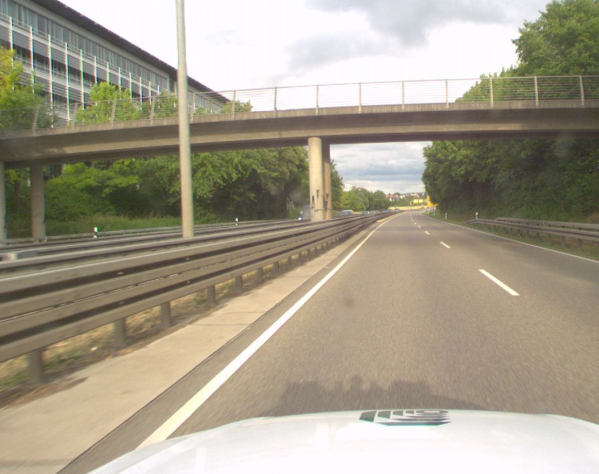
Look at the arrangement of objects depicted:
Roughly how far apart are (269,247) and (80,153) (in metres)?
18.5

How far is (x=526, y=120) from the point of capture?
21.3m

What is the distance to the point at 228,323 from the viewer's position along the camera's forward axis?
774cm

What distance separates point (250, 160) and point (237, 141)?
23.0 meters

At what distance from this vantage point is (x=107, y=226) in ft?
126

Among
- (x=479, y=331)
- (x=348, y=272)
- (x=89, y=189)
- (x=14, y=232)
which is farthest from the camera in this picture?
(x=89, y=189)

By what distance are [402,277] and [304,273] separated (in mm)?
2687

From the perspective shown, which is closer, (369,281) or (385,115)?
(369,281)

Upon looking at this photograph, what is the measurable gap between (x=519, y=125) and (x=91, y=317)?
20.2m

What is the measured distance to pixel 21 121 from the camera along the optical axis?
35572mm

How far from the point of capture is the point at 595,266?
12.5 meters

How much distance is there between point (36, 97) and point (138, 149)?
1153cm

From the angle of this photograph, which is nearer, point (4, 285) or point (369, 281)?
point (4, 285)

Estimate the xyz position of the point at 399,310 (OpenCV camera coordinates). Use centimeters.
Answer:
(154, 108, 802)

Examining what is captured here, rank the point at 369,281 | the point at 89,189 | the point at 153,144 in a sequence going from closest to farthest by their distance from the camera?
the point at 369,281 < the point at 153,144 < the point at 89,189

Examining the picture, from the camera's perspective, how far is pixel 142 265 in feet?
22.3

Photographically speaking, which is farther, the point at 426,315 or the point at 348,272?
the point at 348,272

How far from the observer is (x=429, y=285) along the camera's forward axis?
33.6 ft

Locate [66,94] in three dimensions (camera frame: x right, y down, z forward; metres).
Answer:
(-23.33, -14.66, 60.66)

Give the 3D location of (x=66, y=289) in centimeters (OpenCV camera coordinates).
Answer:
(-202, 45, 541)

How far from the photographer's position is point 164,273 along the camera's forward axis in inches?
283

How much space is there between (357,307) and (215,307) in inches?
90.0

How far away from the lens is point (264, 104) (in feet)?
76.0
